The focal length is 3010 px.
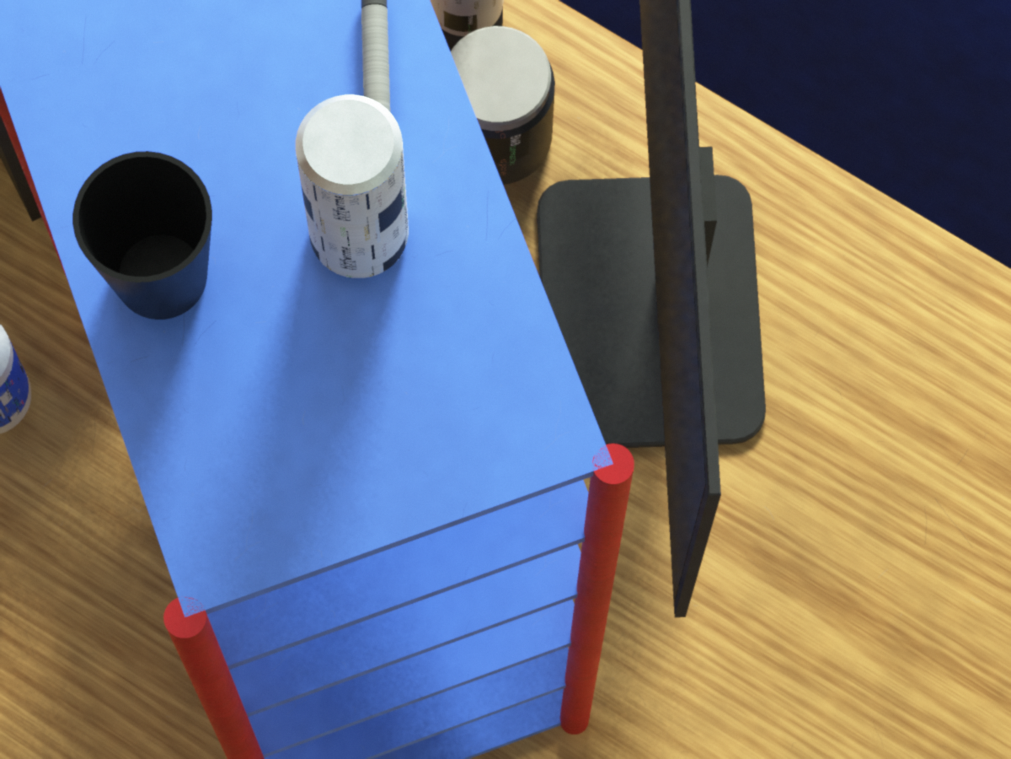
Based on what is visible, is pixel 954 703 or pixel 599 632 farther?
pixel 954 703

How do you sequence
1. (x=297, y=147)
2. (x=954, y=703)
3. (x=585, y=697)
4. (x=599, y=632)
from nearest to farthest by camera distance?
(x=297, y=147) → (x=599, y=632) → (x=585, y=697) → (x=954, y=703)

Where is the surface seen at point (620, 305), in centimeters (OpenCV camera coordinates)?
(9.0, -5.8, 235.0)

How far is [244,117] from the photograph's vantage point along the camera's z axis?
5.360ft

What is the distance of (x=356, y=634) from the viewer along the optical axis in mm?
1838

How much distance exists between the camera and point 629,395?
7.640 ft

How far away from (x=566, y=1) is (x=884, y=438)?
0.97m

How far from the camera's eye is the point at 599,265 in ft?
7.74

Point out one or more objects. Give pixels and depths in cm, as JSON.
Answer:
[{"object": "cup", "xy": [147, 231], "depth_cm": 160.3}, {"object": "marker", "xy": [376, 51], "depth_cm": 163.0}]

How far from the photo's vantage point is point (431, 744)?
2.25 meters

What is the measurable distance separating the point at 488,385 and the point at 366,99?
0.18 metres

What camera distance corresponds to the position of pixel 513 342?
1597 millimetres

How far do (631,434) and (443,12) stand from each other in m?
0.36

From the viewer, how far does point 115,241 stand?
62.45 inches

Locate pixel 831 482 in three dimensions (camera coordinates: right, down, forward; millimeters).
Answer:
(251, 79, 2319)

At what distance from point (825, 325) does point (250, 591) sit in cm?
90.0

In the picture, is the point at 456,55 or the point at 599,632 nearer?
the point at 599,632

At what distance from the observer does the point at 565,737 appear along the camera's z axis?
88.96 inches
